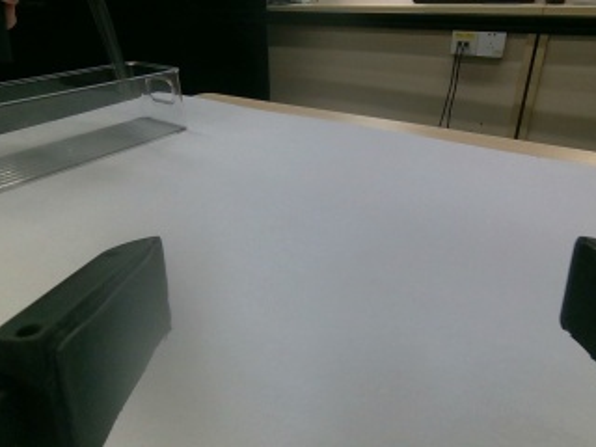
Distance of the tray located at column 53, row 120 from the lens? 0.393 m.
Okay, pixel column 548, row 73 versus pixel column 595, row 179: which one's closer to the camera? Pixel column 595, row 179.
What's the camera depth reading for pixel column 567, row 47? 1.201 m.
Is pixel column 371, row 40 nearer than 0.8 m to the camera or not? No.
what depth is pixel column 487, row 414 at 0.163 m.
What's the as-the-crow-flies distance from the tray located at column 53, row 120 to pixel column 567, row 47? 1.417 m.
